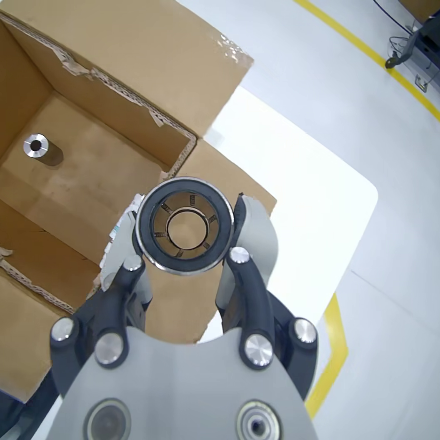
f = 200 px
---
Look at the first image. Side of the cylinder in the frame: left.
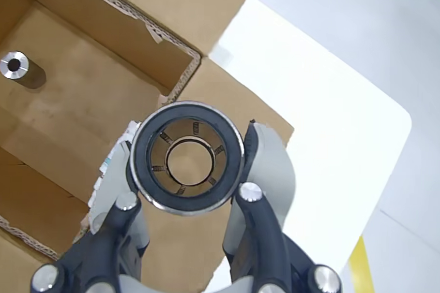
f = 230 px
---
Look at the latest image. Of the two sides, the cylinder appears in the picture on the left.
